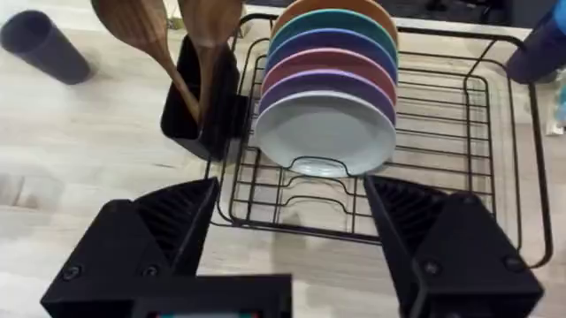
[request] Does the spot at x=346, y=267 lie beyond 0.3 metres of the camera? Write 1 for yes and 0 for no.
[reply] 1
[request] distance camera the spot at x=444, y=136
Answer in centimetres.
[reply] 50.1 centimetres
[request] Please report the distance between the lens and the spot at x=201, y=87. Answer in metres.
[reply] 0.399 metres
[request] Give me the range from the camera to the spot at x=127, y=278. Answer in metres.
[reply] 0.108 metres
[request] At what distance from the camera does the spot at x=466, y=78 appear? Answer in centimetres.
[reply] 52.7 centimetres
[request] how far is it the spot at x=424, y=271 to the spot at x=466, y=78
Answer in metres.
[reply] 0.511 metres
